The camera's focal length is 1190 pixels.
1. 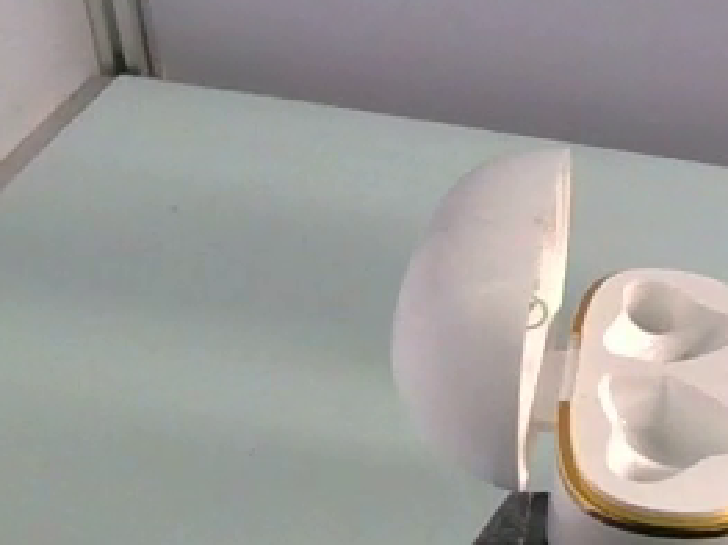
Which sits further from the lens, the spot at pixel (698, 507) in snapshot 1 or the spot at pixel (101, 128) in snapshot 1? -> spot at pixel (101, 128) in snapshot 1
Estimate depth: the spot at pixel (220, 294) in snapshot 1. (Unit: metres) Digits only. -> 0.680
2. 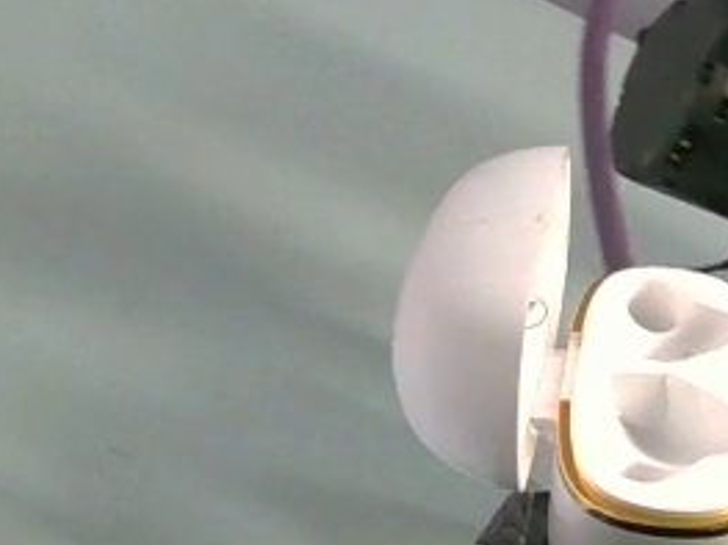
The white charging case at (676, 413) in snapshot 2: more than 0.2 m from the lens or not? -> No.
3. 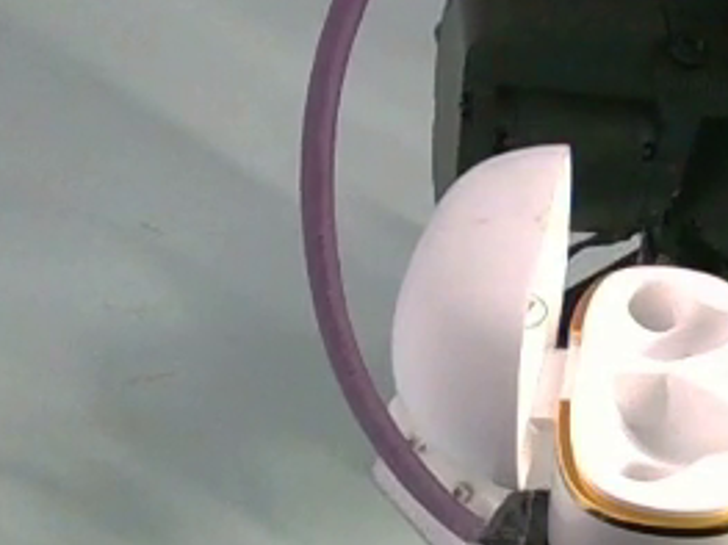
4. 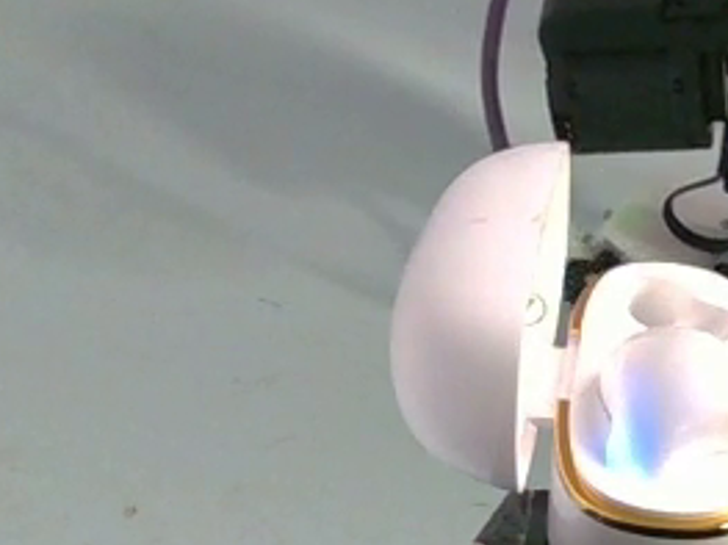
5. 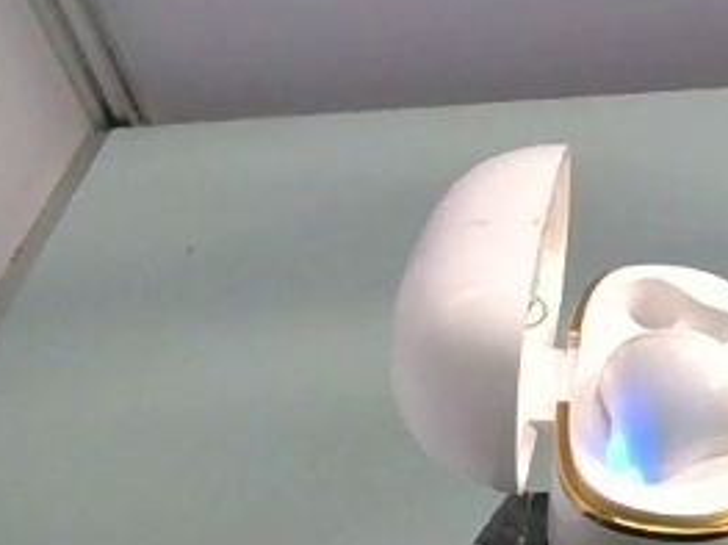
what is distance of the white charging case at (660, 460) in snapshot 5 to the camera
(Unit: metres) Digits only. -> 0.110
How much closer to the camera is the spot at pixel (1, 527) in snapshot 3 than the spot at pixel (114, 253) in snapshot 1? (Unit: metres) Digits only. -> 0.321
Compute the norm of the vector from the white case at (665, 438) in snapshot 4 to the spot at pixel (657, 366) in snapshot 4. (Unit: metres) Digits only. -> 0.008
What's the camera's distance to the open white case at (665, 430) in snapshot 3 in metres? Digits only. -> 0.114
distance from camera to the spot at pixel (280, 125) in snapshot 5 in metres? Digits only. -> 0.875
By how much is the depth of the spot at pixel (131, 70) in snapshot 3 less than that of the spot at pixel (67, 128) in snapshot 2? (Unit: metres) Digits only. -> 0.111
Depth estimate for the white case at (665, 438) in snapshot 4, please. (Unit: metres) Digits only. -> 0.110
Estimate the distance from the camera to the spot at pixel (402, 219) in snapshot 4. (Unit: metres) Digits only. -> 0.550
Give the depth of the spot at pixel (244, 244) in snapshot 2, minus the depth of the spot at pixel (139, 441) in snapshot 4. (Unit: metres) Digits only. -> 0.119
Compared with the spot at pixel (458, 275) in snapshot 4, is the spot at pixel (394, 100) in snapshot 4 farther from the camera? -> Yes.
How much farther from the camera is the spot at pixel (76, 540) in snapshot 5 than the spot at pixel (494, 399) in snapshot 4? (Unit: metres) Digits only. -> 0.515
